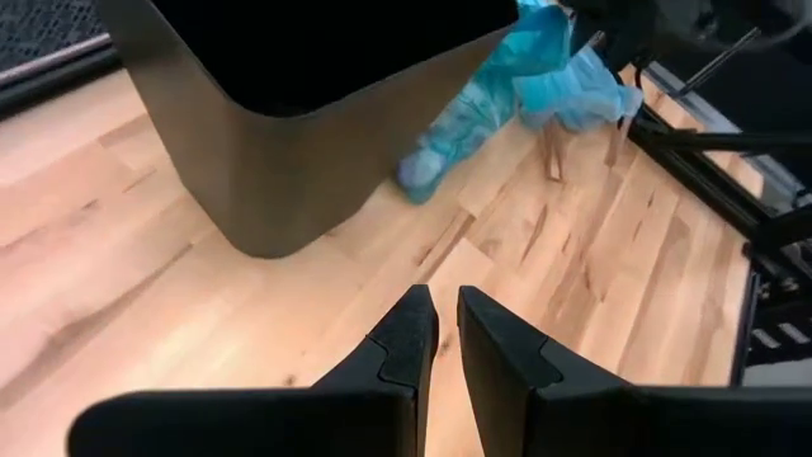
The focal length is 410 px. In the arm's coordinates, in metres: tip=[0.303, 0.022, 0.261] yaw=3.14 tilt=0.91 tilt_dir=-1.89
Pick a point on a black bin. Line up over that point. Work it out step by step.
Black bin: pixel (292, 140)
Spot straight below the gripper: (299, 406)
Error right in the picture: about -0.045 m
Error up in the picture: about 0.084 m
Picture right, in the arm's axes = (cos(yaw), sin(yaw)) = (cos(3.14), sin(3.14)) = (-1.000, 0.002)
Picture up, in the arm's axes = (-sin(yaw), cos(yaw)) = (-0.002, -1.000)
Move = error right * picture right + error up * picture up = -0.045 * (-1.000, 0.002) + 0.084 * (-0.002, -1.000) = (0.045, -0.084) m
New position = tip + move = (0.303, 0.022) + (0.045, -0.084) = (0.348, -0.062) m
Length of the move = sqrt(0.045^2 + (-0.084)^2) = 0.095 m
Lined up to begin with (within 0.02 m)? 0.095 >= 0.02, so no
